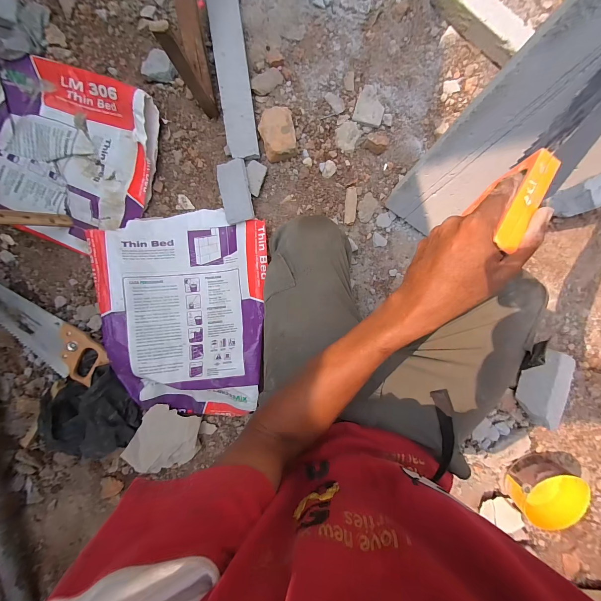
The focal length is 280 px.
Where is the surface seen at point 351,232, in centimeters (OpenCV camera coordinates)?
(13.8, -18.5, 75.4)

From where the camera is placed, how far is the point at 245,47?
665 mm

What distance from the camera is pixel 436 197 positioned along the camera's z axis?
0.60 m

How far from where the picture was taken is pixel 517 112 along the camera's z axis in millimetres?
393

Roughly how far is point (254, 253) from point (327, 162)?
0.998 ft

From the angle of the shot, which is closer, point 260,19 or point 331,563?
point 331,563

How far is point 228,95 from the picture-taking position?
667 mm

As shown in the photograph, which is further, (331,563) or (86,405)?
(86,405)

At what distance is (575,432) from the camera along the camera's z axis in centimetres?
82.0

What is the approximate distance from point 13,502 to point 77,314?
556 mm

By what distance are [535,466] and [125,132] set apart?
4.516 ft

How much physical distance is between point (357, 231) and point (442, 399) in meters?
0.47

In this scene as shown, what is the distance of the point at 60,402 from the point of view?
707 mm

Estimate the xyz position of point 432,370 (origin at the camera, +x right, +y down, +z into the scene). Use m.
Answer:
(0.214, 0.114, 0.450)

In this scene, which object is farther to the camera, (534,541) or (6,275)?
(534,541)

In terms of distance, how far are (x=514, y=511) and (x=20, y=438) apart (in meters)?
1.43

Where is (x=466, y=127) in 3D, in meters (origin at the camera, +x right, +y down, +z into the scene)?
(0.267, -0.278, 0.448)

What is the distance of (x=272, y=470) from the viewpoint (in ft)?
0.92

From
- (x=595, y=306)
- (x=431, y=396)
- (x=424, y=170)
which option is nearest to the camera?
(x=431, y=396)

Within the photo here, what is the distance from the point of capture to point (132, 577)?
16.3 cm

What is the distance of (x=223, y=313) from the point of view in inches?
27.92

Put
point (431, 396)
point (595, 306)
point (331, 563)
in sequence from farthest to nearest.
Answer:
point (595, 306)
point (431, 396)
point (331, 563)

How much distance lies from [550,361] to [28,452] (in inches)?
54.60
